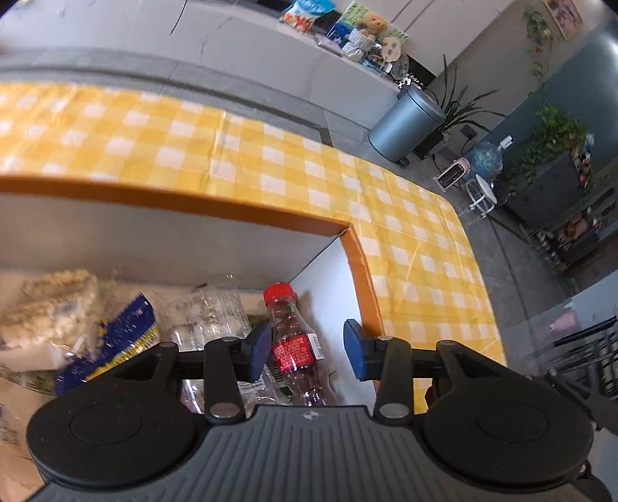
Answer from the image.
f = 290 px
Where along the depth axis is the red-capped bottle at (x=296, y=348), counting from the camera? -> 17.1 centimeters
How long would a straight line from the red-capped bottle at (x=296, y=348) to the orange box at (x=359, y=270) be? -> 6.1 centimeters
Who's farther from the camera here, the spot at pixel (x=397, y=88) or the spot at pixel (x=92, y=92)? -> the spot at pixel (x=397, y=88)
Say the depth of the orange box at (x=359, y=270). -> 17.2 centimeters
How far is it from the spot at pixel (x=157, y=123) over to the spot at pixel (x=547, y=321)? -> 296.1 centimeters
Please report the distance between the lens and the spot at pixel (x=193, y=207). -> 13.9 centimeters
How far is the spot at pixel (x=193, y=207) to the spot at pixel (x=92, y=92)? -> 31.7 centimeters
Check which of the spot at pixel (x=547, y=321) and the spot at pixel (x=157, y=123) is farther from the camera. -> the spot at pixel (x=547, y=321)
